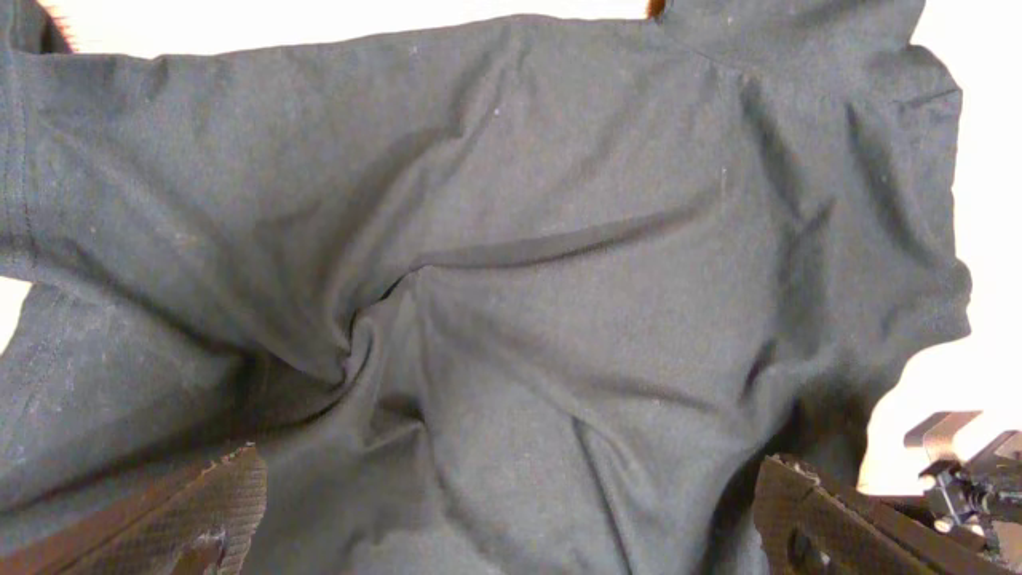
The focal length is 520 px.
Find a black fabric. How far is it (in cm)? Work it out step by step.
Pixel: (522, 261)
Edge pixels: (34, 286), (968, 286)
Size in pixels = 968 - 34 = 934 px
True size ~ 54.4 cm
Depth = focal length * true size / size in pixels = 520 * 54.4 / 934 = 30.3 cm
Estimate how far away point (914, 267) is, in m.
0.34
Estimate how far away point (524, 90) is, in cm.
27.8
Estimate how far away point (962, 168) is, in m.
0.34
